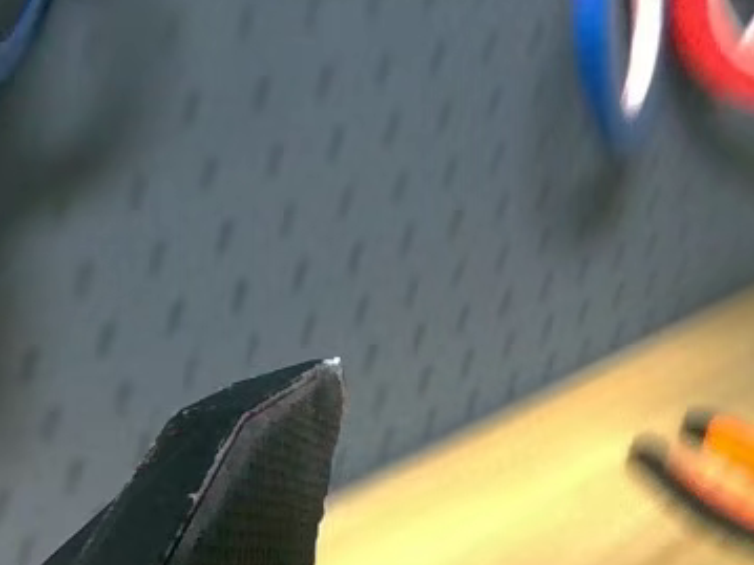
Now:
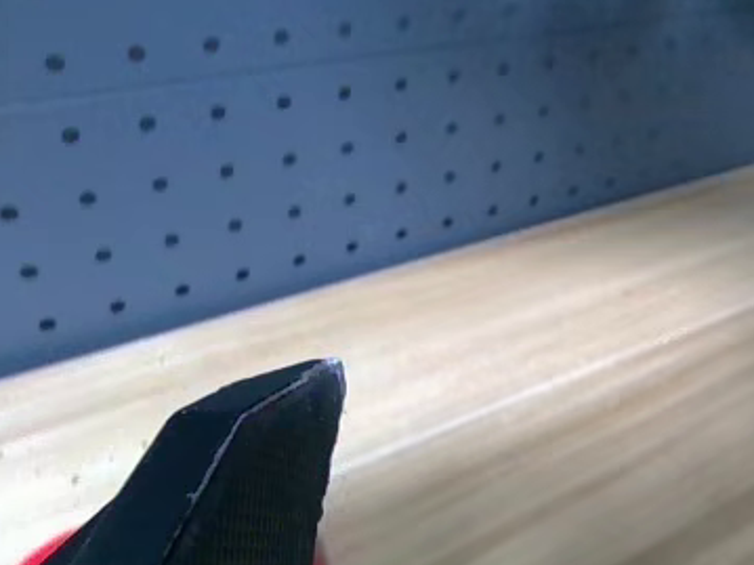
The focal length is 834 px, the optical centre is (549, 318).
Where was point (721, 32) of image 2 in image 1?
[699, 179]
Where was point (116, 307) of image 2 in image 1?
hidden
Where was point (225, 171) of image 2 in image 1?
hidden
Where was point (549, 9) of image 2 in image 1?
[538, 193]
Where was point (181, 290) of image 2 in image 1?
hidden
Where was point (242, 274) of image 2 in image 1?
hidden
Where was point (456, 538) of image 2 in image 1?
out of view
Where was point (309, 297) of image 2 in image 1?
[354, 493]
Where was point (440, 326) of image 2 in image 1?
[479, 505]
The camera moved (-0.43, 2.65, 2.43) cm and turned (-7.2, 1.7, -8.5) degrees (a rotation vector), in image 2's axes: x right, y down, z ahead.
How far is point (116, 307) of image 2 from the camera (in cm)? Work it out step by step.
Same point in image 1: hidden, so can't triangulate
Depth ≈ 33.6 cm
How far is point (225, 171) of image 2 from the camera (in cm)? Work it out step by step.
Same point in image 1: hidden, so can't triangulate
Depth ≈ 33.0 cm
